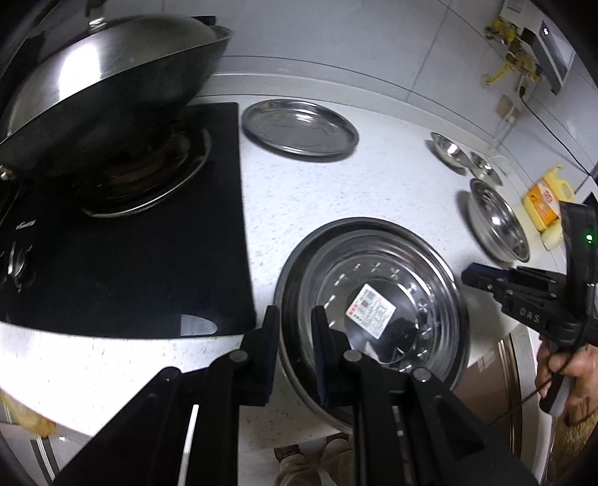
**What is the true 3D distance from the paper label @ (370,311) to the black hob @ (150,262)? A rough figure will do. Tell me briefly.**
Approximately 8 in.

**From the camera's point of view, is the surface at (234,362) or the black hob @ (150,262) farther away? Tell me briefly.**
the black hob @ (150,262)

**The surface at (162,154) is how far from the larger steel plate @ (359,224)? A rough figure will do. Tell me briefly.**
Estimated: 9 in.

